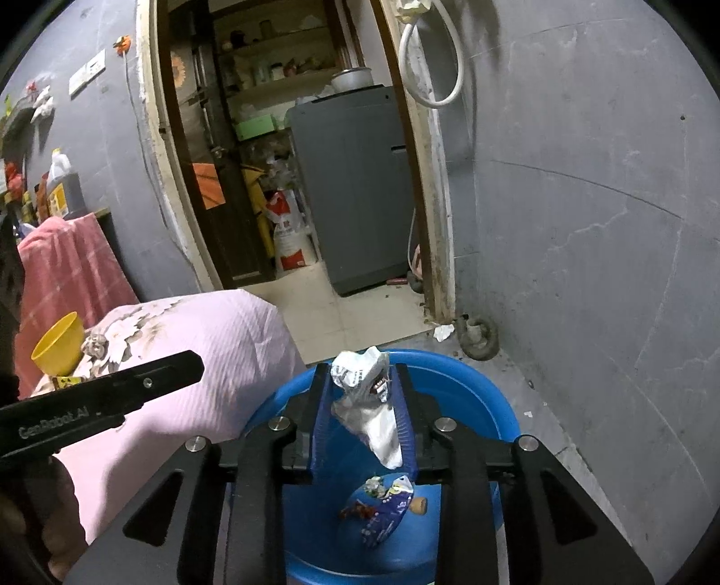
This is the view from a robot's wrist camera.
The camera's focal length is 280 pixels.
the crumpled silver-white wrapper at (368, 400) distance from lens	12.2 cm
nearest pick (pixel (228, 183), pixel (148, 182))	pixel (148, 182)
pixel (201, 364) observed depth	13.5 cm
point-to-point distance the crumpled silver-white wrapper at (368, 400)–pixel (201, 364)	9.4 cm
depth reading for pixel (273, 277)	160.6 cm
